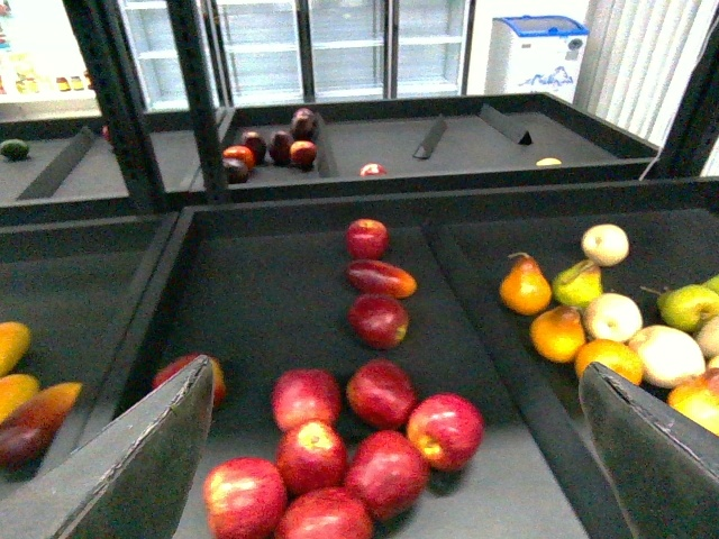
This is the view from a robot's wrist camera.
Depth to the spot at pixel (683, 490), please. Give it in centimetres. around 7.2 cm
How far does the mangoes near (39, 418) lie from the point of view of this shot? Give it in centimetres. around 52.9 cm
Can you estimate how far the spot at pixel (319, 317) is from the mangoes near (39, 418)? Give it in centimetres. around 39.8 cm
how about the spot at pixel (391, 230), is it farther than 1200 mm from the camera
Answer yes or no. no
